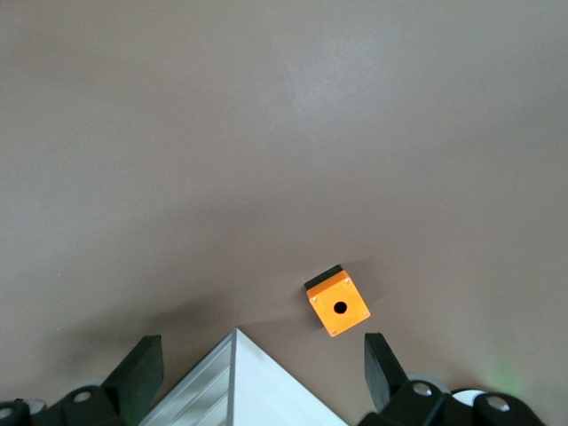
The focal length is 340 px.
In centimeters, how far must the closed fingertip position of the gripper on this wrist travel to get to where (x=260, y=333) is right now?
45.6

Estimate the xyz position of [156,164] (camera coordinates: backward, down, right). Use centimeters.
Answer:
(-52.8, -7.7, -20.0)

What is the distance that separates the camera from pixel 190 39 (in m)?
0.498

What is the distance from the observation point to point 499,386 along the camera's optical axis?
2.154 ft

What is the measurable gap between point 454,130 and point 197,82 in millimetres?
413

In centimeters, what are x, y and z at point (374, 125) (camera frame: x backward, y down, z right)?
(-54.3, -14.1, 14.1)

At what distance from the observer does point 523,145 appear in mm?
567

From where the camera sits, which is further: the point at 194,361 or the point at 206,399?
the point at 194,361

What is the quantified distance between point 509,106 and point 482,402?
597 millimetres

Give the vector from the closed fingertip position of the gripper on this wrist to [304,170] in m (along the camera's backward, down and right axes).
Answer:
(-0.384, -0.129, 0.040)

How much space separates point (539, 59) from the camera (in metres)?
0.542

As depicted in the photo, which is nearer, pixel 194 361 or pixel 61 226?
pixel 61 226

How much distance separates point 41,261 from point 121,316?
5.98 inches

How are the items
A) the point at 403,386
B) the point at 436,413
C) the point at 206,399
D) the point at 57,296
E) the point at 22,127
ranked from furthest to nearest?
1. the point at 57,296
2. the point at 22,127
3. the point at 206,399
4. the point at 403,386
5. the point at 436,413

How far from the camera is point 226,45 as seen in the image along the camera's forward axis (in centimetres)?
50.4

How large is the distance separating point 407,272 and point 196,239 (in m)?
0.364

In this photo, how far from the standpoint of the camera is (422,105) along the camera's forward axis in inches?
21.36

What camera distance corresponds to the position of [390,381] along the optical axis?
0.114 metres

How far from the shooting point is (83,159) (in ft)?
1.702

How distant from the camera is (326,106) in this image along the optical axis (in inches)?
20.93

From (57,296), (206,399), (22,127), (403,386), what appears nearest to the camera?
(403,386)

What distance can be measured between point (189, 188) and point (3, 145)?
0.278 metres

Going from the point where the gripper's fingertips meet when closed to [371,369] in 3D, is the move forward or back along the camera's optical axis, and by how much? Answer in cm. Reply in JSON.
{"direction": "back", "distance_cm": 2.9}

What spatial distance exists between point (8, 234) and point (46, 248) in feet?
0.192

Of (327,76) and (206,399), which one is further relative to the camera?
(327,76)

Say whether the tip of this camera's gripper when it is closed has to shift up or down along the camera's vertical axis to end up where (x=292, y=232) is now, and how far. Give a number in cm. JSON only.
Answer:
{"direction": "up", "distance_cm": 3.1}

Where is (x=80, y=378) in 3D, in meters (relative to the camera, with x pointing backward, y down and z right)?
(-0.584, 0.282, -0.353)
